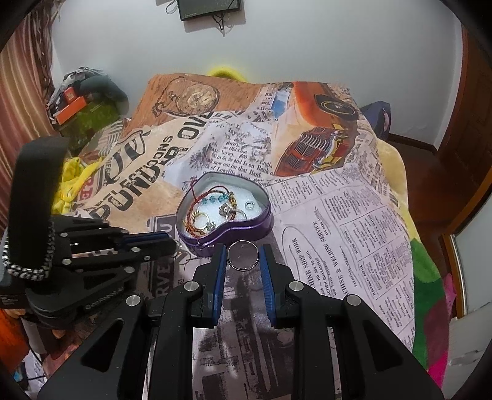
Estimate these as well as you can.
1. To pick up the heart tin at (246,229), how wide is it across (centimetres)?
10
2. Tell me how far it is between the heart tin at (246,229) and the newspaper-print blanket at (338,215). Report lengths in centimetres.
11
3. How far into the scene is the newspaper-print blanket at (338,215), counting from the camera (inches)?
8
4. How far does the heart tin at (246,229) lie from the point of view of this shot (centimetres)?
18
